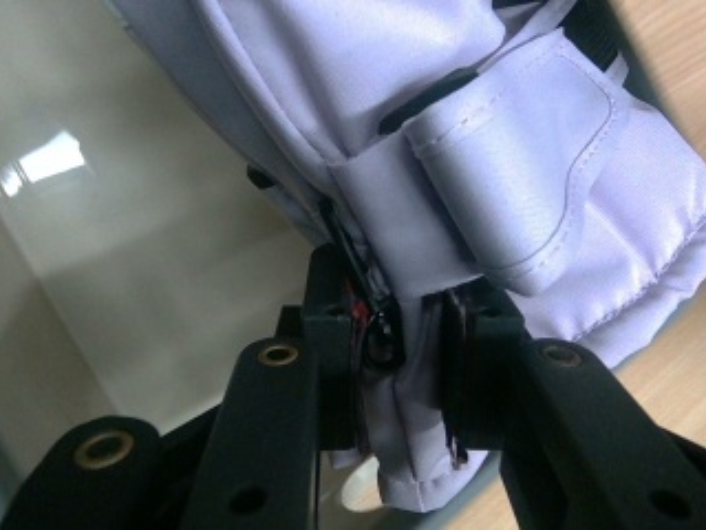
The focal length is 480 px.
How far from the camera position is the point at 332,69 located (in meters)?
0.072

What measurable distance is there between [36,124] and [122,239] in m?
0.047

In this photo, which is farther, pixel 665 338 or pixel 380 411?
pixel 665 338

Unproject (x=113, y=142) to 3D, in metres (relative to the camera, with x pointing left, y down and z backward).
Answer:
(0.085, -0.043, -0.168)

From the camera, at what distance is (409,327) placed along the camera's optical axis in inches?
3.41

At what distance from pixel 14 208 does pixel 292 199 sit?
0.388ft

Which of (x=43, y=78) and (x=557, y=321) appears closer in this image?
(x=557, y=321)

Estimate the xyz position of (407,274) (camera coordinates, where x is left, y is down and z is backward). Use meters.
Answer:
(-0.009, 0.002, -0.082)

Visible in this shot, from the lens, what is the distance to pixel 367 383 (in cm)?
9.0

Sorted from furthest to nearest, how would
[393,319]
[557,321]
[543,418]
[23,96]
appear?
[23,96] > [557,321] > [393,319] > [543,418]

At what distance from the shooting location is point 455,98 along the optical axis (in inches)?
2.79

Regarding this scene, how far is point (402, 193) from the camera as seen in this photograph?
77mm

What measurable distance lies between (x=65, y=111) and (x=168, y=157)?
3.7 cm

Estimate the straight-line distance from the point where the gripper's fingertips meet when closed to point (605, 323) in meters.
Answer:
0.053

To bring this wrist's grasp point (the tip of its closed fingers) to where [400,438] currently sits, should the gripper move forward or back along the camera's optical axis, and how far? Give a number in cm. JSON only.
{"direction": "back", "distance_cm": 2.0}

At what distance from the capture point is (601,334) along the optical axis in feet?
0.381

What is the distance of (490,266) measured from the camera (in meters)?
0.078

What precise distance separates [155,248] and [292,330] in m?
0.104

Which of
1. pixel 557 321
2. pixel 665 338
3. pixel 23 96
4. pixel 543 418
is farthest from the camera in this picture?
pixel 665 338

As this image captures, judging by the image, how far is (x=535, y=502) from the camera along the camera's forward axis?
69 mm

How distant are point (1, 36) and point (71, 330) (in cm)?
10.2

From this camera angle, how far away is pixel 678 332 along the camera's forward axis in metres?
0.252

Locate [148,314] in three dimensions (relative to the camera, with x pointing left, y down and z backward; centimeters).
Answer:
(7.1, 1.7, -16.6)

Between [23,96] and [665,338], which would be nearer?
[23,96]

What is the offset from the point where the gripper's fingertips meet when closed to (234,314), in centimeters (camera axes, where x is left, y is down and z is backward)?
(5.2, 1.1, -6.3)

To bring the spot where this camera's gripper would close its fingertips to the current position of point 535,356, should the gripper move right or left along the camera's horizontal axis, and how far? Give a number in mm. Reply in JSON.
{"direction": "right", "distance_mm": 20}

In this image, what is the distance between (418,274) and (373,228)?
0.036ft
